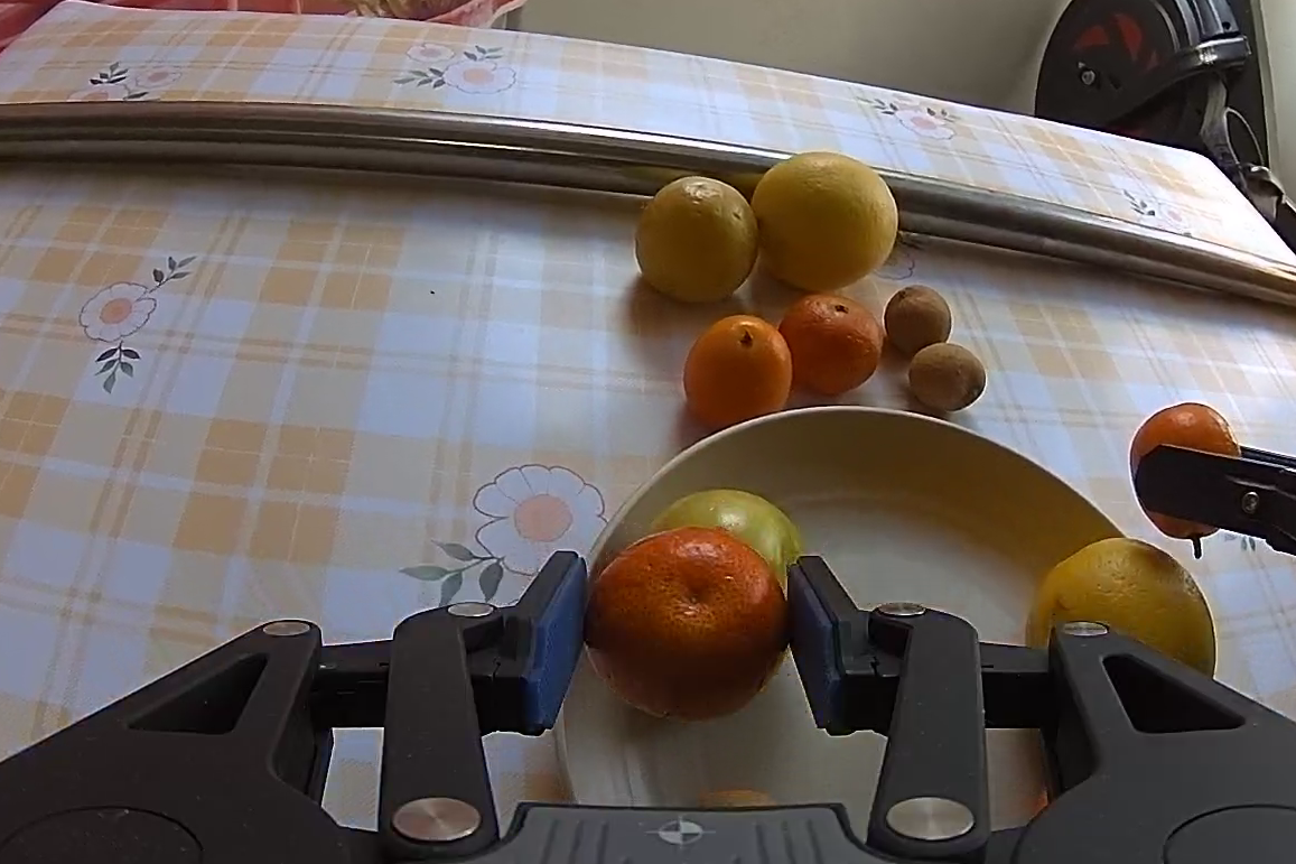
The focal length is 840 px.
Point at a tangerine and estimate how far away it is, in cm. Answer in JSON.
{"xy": [688, 610], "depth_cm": 13.0}
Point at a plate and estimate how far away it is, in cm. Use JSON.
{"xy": [919, 509], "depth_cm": 26.4}
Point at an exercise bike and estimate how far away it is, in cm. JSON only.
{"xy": [1155, 54], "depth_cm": 107.8}
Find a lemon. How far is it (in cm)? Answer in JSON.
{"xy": [824, 211], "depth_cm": 31.2}
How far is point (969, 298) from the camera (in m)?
0.369
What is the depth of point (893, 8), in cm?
141.6
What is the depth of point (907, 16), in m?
1.428
